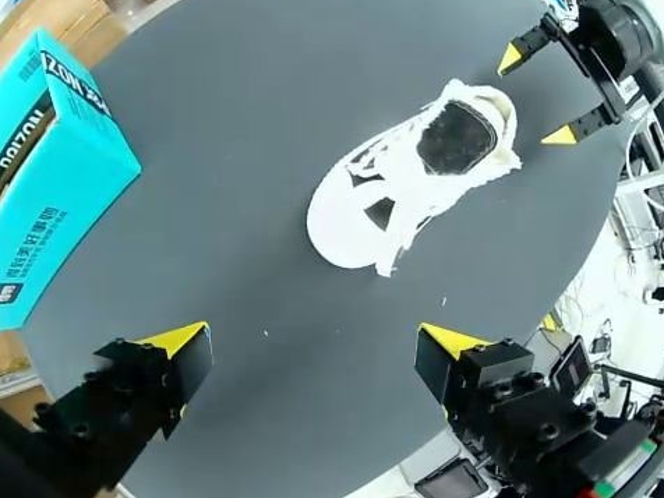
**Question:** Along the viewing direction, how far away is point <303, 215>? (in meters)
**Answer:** I'd say 0.285 meters.

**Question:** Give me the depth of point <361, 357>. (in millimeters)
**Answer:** Around 284 millimeters.

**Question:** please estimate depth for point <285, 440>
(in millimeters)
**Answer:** Maybe 275 millimeters.

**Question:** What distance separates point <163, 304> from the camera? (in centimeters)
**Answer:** Somewhere near 27.2 centimeters.

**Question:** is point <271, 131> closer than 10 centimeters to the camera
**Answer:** No

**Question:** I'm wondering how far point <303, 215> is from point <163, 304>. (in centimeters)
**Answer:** Straight line: 17.6 centimeters.

